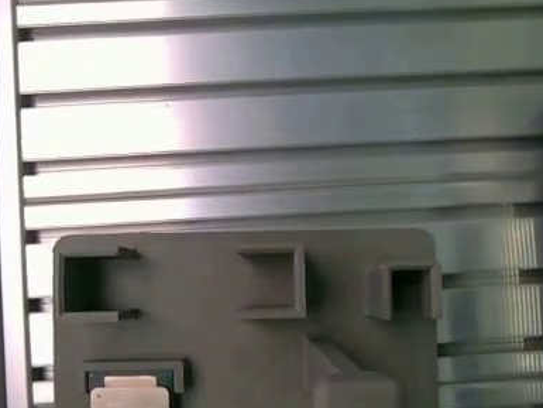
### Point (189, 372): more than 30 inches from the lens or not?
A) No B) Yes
A

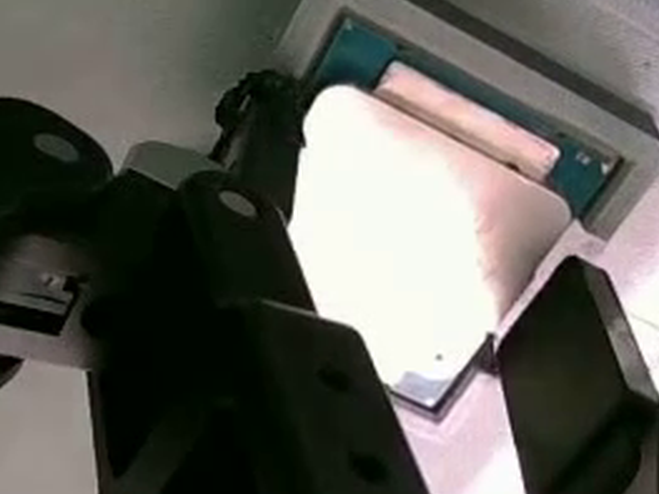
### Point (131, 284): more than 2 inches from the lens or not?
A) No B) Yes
B

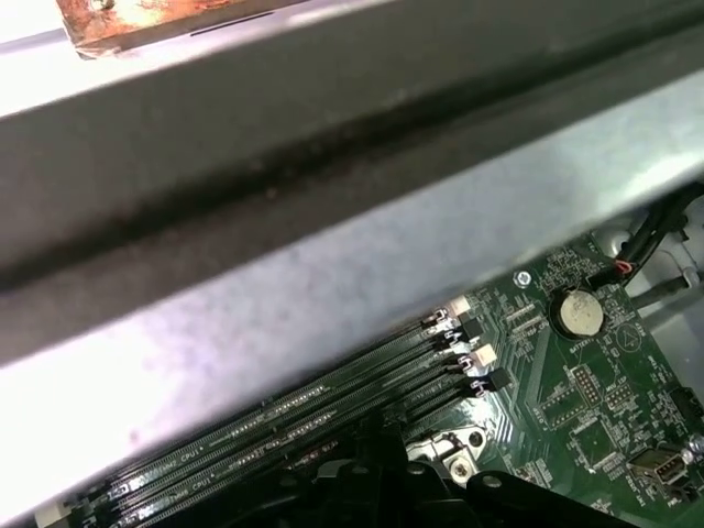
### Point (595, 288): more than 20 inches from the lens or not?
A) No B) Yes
A

